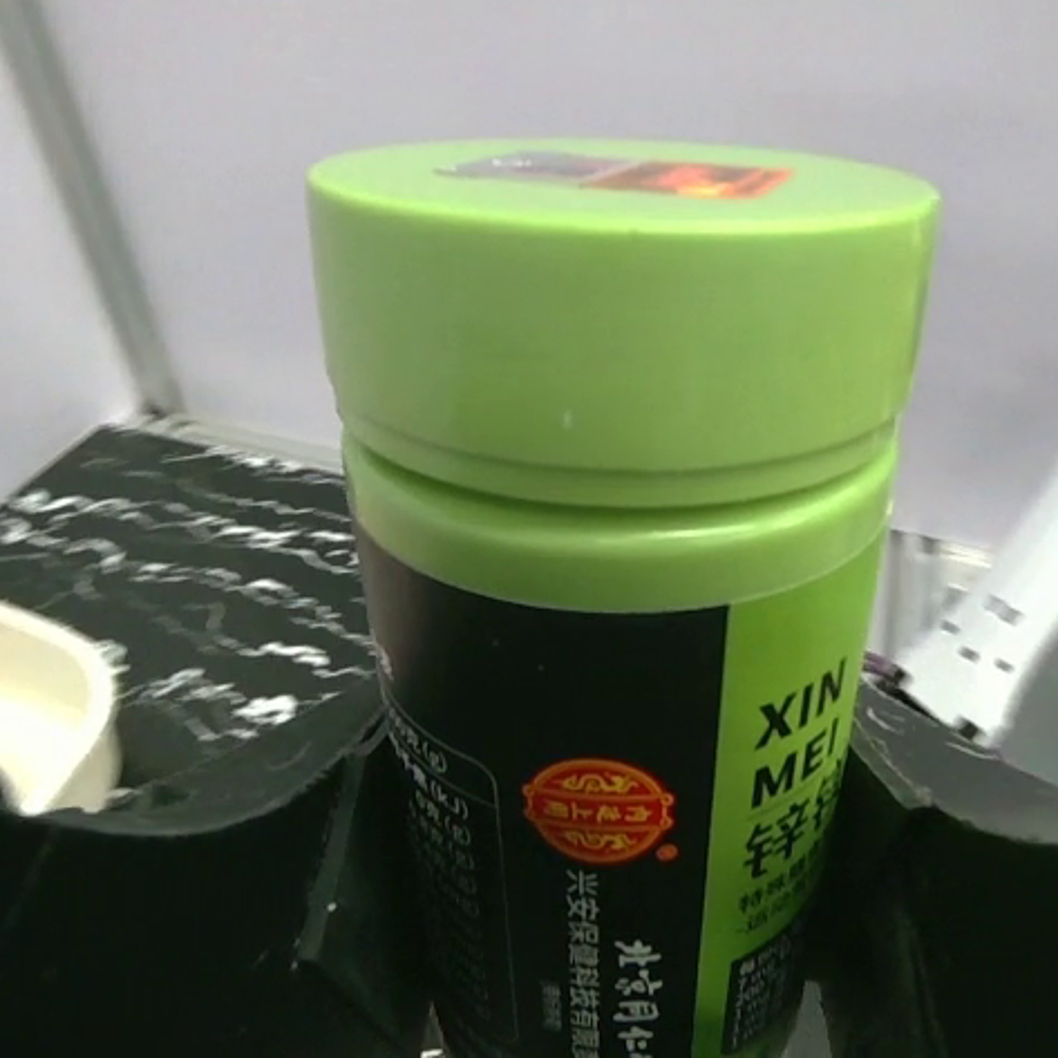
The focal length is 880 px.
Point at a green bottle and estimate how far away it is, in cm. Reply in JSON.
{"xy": [622, 363], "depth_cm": 5.6}
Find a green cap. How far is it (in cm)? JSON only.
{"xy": [569, 320], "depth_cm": 5.4}
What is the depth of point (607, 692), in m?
0.068
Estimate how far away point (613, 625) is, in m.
0.065
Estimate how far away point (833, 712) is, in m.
0.080
